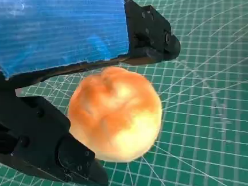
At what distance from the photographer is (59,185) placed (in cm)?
17.9

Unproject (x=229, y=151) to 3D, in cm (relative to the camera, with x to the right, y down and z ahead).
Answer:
(7.7, 4.3, 16.1)

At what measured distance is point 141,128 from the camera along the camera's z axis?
0.506ft

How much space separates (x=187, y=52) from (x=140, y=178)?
0.432 feet

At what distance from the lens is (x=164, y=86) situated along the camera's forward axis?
0.209m

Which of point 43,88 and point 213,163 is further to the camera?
point 43,88

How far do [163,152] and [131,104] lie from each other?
48mm

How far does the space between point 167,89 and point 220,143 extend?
66 millimetres

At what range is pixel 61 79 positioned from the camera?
0.817 feet

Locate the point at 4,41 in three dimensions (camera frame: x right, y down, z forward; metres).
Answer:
(-0.029, -0.012, 0.054)

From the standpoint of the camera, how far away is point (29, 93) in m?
0.248

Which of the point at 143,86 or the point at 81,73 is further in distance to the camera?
the point at 81,73

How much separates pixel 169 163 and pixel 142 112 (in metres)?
0.046

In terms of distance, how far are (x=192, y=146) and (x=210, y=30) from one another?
0.434 ft

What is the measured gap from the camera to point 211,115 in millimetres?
181

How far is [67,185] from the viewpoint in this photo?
177mm

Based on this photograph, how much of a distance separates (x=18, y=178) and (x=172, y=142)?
0.440 ft

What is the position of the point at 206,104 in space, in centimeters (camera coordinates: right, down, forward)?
(6.9, 1.0, 18.8)

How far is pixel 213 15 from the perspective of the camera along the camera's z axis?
25.0cm

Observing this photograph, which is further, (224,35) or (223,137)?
(224,35)

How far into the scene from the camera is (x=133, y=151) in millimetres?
154
